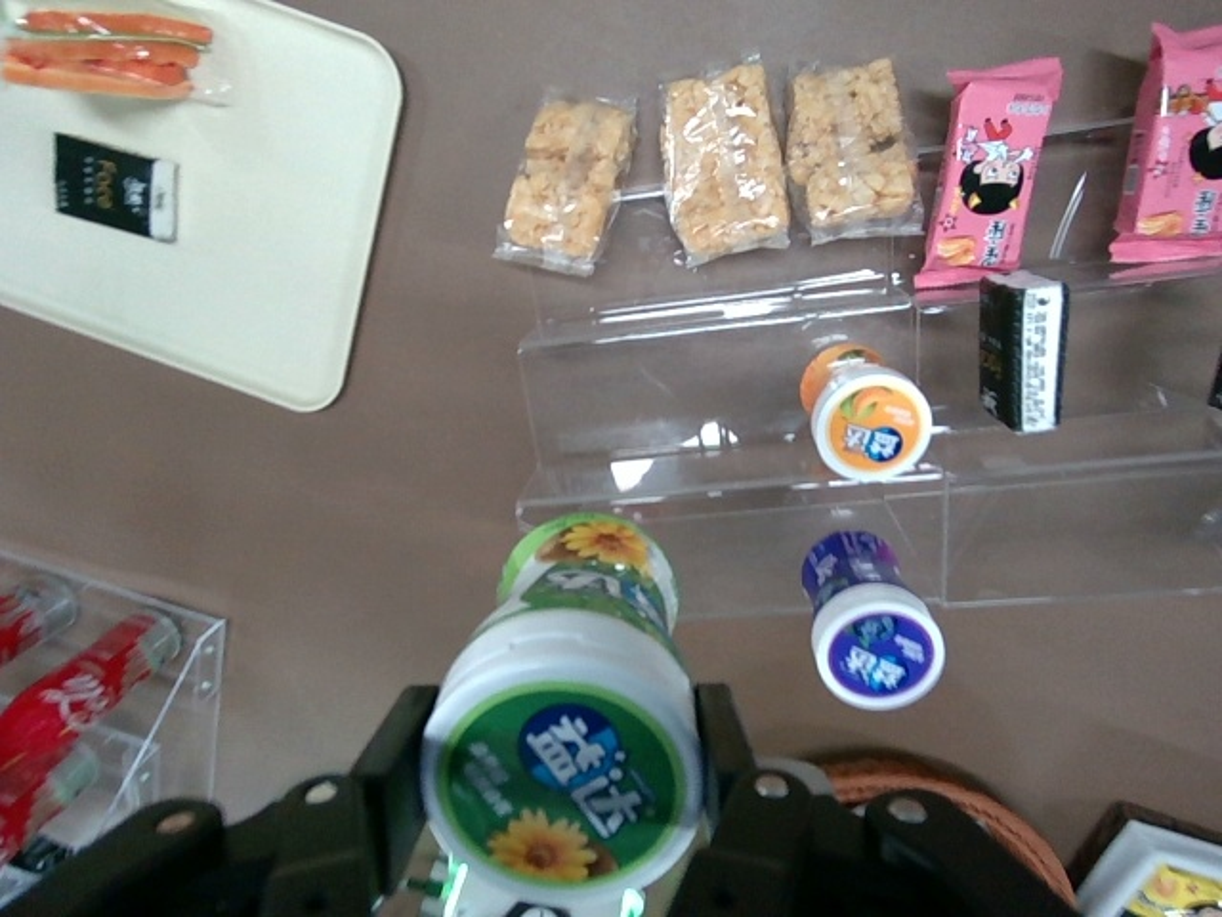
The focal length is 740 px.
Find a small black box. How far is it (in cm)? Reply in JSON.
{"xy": [1024, 306], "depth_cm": 35.1}
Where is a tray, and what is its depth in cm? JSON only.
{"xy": [249, 304], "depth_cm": 54.3}
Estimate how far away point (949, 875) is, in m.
0.085
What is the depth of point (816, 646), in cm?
32.6
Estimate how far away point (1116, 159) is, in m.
0.446
